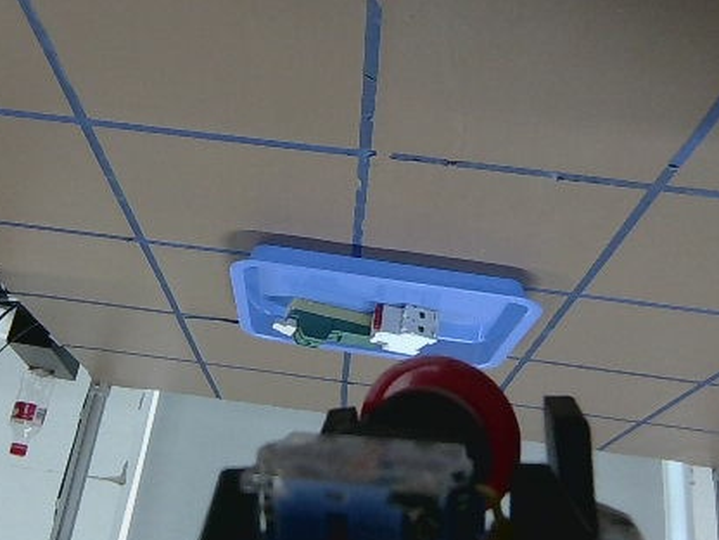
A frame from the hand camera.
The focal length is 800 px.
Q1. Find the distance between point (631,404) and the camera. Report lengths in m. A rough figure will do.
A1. Depth: 1.24 m.

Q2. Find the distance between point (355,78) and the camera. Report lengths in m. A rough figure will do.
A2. Depth: 0.57 m.

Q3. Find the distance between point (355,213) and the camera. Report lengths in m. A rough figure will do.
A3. Depth: 0.76 m.

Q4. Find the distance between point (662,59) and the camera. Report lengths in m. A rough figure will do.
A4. Depth: 0.51 m.

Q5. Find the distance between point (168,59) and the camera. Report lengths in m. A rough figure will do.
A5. Depth: 0.57 m.

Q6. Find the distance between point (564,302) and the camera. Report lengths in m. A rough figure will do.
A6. Depth: 0.91 m.

